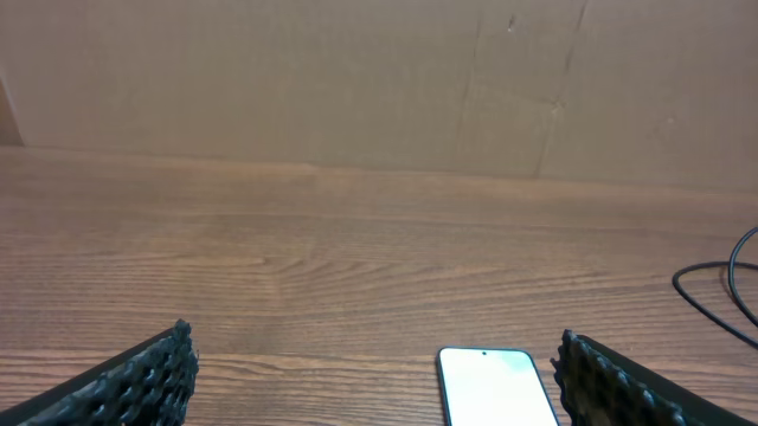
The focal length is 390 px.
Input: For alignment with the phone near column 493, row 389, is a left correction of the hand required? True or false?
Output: false
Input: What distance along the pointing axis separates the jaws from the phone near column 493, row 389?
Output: 123 millimeters
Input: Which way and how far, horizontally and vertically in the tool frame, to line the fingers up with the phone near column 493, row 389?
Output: right 83 millimeters / down 166 millimeters
